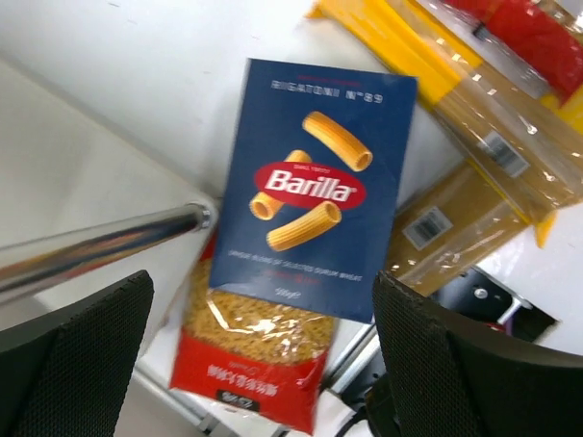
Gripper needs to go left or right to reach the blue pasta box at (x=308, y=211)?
right
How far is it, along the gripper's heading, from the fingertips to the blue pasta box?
Close to 12.3 centimeters.
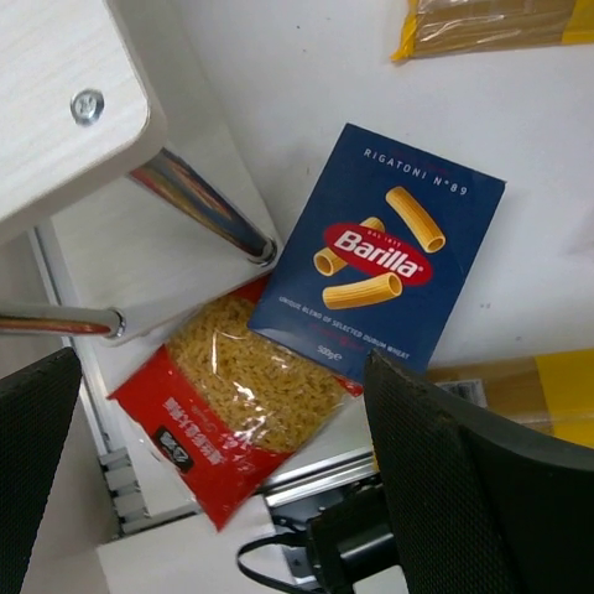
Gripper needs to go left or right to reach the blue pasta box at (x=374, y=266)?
right
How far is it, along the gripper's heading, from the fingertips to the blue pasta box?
Close to 18.2 centimeters.
